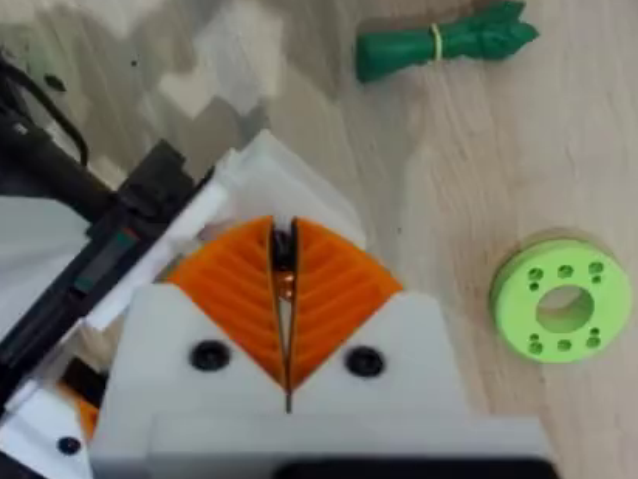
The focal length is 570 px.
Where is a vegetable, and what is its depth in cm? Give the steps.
Position in the image: (445, 42)
Edges: (355, 64), (526, 23)
Span in pixels = sqrt((526 - 355)^2 + (64 - 23)^2) = 176 px
True span ≈ 9.6 cm
Depth = focal length * true span / span in pixels = 570 * 9.6 / 176 = 31.1 cm
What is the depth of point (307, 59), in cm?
35.2
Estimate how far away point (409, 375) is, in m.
0.119
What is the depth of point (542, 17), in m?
0.338
